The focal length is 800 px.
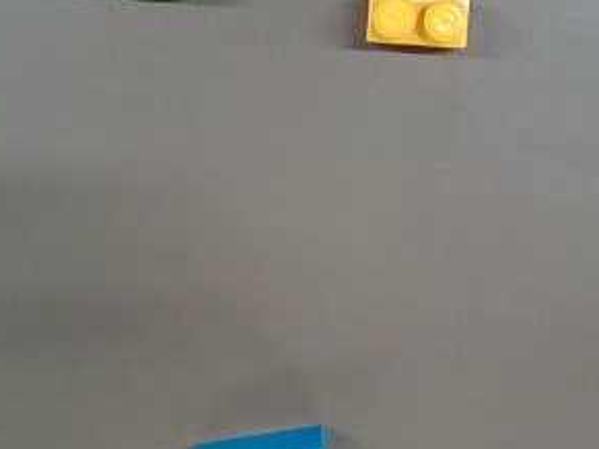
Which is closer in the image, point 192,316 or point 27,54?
point 27,54

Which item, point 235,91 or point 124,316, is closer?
point 235,91

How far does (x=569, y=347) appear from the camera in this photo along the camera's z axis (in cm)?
56.7

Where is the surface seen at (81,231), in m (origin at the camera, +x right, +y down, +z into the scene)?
(-0.150, 0.005, 0.561)

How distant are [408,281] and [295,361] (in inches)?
3.92

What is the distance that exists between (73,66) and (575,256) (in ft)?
1.208

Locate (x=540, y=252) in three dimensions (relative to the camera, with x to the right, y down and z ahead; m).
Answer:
(0.169, 0.019, 0.553)

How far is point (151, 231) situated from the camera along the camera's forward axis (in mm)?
559

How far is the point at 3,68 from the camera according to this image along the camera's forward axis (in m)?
0.539

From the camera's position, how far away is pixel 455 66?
0.529 meters

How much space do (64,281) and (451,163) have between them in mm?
281

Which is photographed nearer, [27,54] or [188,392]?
[27,54]

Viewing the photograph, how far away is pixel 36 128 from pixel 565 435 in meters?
0.435

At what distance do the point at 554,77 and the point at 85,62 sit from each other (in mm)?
315

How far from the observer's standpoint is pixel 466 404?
1.898 feet

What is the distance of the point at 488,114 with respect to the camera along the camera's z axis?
53.5cm

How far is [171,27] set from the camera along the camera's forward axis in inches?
20.86

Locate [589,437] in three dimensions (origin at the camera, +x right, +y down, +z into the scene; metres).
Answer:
(0.214, 0.157, 0.581)

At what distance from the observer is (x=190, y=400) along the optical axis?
0.584m

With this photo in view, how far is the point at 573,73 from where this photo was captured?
527 mm

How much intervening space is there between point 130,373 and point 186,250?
100mm
